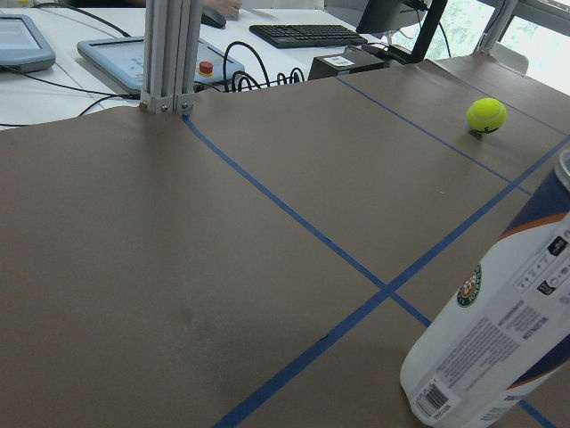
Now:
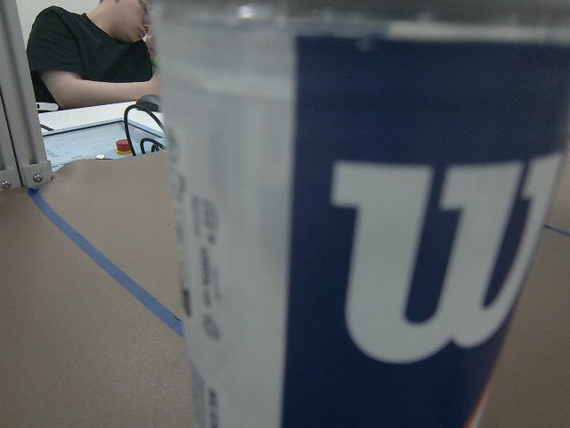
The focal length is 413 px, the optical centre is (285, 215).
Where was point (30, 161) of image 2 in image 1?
[182, 91]
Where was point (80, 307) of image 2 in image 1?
[262, 221]
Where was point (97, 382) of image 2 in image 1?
[295, 272]
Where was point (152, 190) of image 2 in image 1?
[270, 130]
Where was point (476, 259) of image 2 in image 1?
out of view
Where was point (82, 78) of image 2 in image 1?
out of view
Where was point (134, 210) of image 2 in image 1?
[264, 147]
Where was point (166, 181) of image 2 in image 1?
[277, 122]
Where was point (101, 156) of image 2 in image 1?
hidden
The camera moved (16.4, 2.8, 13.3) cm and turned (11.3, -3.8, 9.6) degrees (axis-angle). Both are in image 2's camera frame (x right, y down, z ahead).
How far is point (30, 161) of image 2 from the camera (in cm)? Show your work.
Same point in image 1: (182, 91)
Lens distortion: small
Corrected for the turn = (182, 91) rotated by (-11.3, 3.8, -9.6) degrees = (202, 192)
Disparity in x = 202 - 30 = 172 px
Pixels from centre = 202 - 285 = -83 px
Depth = (focal length · move right - pixels from centre · move ahead) / disparity = (413 · 16.4 - (-83) · 13.3) / 172 = (6773.2 - (-1103.9)) / 172 = 7877.1 / 172 = 45.8 cm
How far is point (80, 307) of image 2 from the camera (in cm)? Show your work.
Same point in image 1: (262, 221)
Lens distortion: small
Corrected for the turn = (262, 221) rotated by (-11.3, 3.8, -9.6) degrees = (297, 305)
Disparity in x = 297 - 80 = 217 px
Pixels from centre = 297 - 285 = 12 px
Depth = (focal length · move right - pixels from centre · move ahead) / disparity = (413 · 16.4 - 12 · 13.3) / 217 = (6773.2 - 159.6) / 217 = 6613.6 / 217 = 30.5 cm
